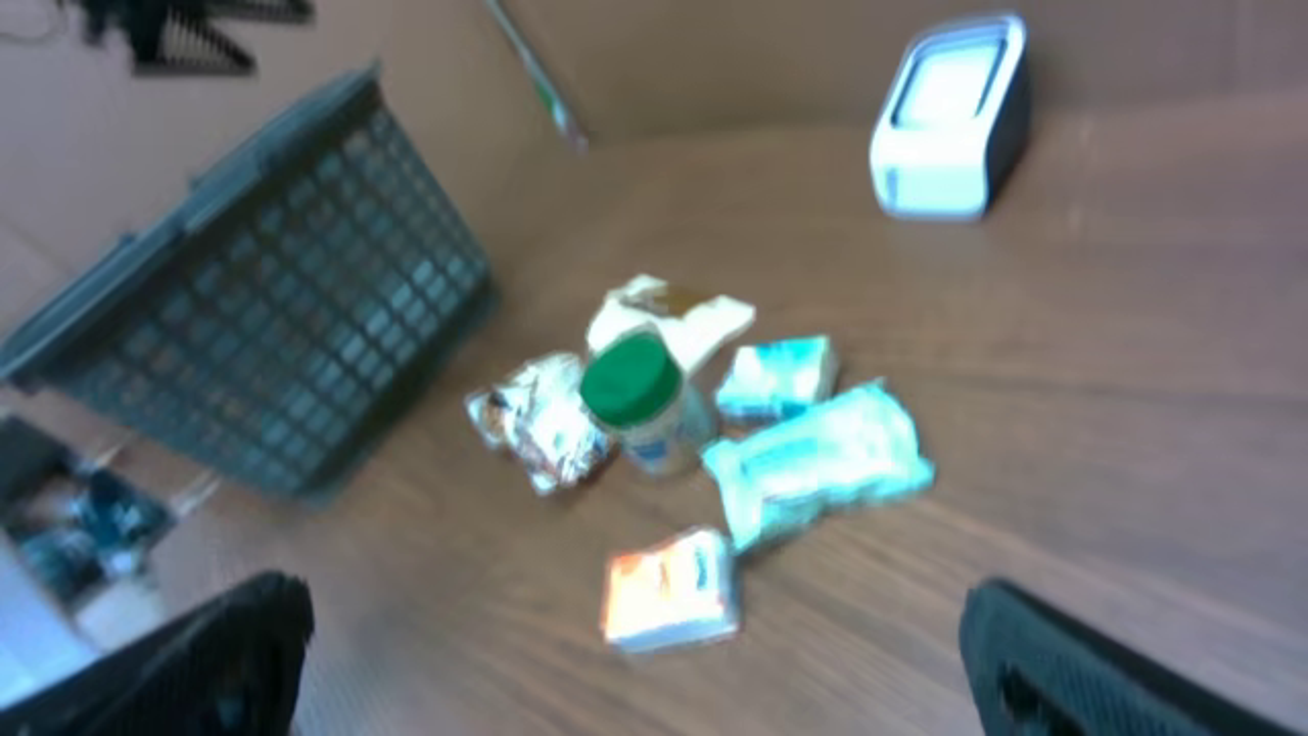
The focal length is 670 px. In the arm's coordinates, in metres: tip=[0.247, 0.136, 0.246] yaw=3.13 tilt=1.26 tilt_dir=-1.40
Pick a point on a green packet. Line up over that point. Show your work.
Green packet: at (828, 461)
Spot straight below the gripper: below the picture
Offset right in the picture ≈ -0.017 m
Offset up in the picture ≈ 0.187 m
Picture right, in the arm's axes = (cos(yaw), sin(yaw)) = (cos(3.13), sin(3.13)) = (-1.000, 0.012)
Picture up, in the arm's axes = (-sin(yaw), cos(yaw)) = (-0.012, -1.000)
Move = offset right * picture right + offset up * picture up = -0.017 * (-1.000, 0.012) + 0.187 * (-0.012, -1.000) = (0.015, -0.187) m
New position = tip + move = (0.247, 0.136) + (0.015, -0.187) = (0.262, -0.051) m
Length of the move = sqrt(0.015^2 + (-0.187)^2) = 0.188 m
Already lined up (within 0.02 m)? 0.188 >= 0.02, so no
